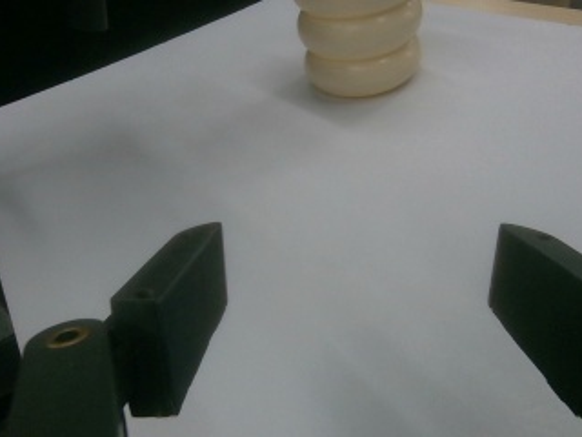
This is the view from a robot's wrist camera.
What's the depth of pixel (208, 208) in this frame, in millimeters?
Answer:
267
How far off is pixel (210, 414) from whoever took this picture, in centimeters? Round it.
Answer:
17
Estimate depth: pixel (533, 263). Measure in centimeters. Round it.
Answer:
8
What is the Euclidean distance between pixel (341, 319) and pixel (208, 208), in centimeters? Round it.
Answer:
12
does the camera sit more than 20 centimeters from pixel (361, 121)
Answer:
Yep
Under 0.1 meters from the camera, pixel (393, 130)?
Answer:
Nope
